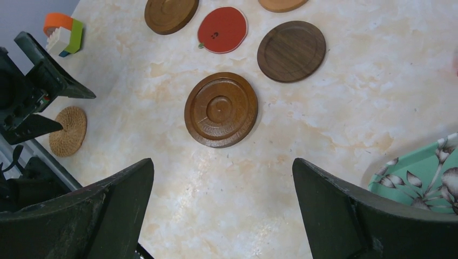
- What's the camera depth reading for the teal floral tray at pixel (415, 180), in cm?
- 23.2 centimetres.
- how far left-right is the teal floral tray relative to the hand
I need it in cm.
- 19.2 centimetres right.
